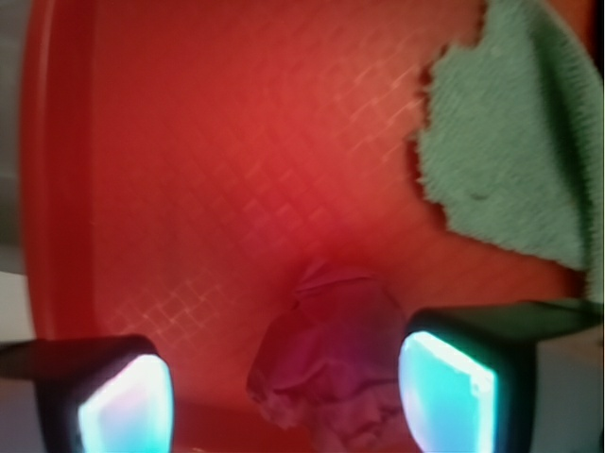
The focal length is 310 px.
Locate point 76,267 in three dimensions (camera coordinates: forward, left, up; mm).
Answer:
(111, 78, -13)

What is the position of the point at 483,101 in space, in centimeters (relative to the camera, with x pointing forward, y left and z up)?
(8.8, -5.8, 3.9)

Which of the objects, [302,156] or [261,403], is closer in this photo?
[261,403]

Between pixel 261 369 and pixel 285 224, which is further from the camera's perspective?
pixel 285 224

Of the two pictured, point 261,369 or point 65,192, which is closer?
point 261,369

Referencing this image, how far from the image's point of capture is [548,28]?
3.13 inches

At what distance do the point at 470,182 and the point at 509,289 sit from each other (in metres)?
0.042

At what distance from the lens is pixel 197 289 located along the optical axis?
0.376 ft

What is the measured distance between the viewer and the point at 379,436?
74 millimetres

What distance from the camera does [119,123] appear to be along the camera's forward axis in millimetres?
103

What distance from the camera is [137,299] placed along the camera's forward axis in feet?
0.388

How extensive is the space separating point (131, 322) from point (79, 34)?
10.5 cm

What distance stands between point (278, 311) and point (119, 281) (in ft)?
0.203

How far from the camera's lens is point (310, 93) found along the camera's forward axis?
0.095 metres

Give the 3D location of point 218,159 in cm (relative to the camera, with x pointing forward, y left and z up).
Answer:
(10.2, 2.3, 2.3)

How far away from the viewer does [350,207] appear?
0.102 metres

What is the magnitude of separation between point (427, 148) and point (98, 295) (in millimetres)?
129

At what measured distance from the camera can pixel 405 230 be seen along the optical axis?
0.335ft

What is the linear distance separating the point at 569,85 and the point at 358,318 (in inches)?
3.55

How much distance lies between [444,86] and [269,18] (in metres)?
0.056

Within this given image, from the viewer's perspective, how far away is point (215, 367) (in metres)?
0.122
